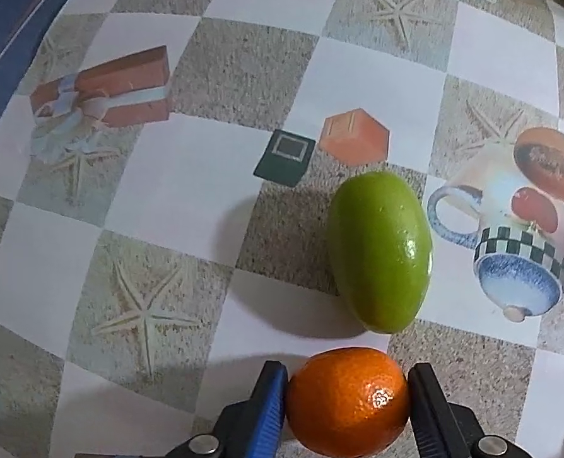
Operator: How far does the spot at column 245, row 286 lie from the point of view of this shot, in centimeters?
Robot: 14.9 centimetres
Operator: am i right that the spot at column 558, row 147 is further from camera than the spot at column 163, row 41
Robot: no
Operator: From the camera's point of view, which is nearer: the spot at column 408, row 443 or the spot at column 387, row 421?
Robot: the spot at column 387, row 421
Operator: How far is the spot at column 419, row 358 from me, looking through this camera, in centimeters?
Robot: 13.6 centimetres
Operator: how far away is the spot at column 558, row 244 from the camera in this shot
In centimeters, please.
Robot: 14.3 centimetres
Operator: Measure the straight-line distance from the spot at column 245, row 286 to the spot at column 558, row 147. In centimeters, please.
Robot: 16.5 centimetres
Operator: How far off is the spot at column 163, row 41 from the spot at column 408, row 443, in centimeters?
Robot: 22.4 centimetres
